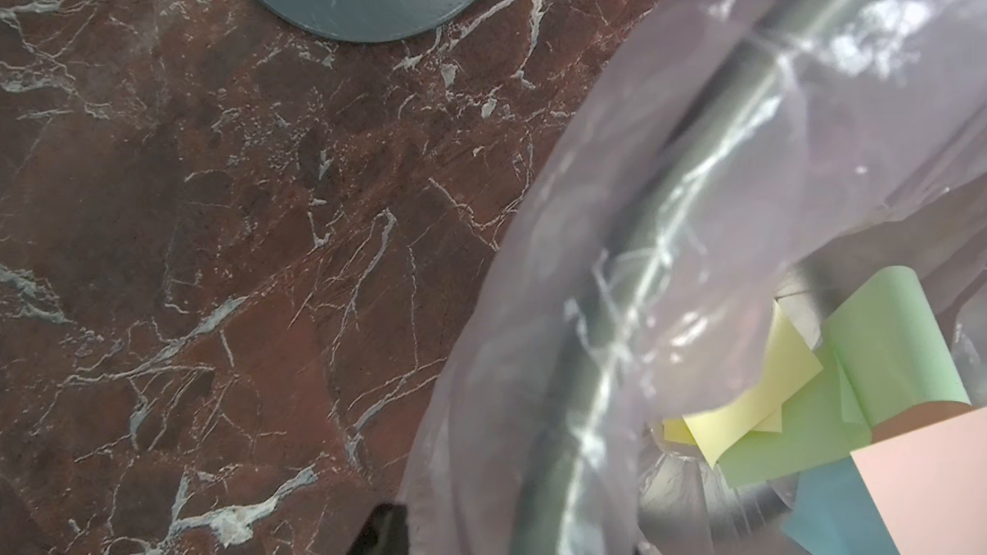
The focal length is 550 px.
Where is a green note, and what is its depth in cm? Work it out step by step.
Pixel: (881, 332)
Edge pixels: (842, 370), (938, 330)
Size in the image = sqrt((938 - 842)**2 + (370 - 330)**2) = 104 px
Actual size ~ 3.9 cm
Depth = focal length * actual size / size in the image = 550 * 3.9 / 104 = 20.6 cm
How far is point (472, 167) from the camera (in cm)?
33.9
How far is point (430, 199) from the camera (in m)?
0.34
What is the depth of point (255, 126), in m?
0.34
